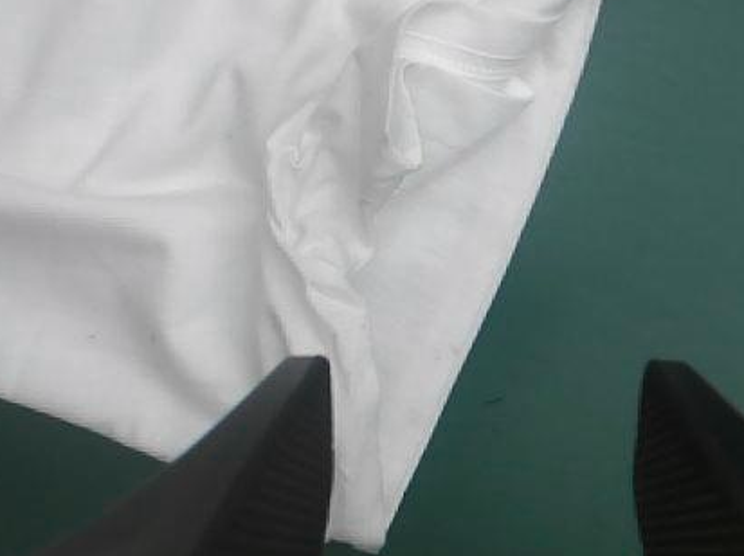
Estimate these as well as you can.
Would the gripper have to move left or right to meet the white T-shirt at pixel [244, 54]?
left
Would a 100 mm advance of the TCP along its approach vector fall short of the white T-shirt at pixel [244, 54]? (Y/N)
Y
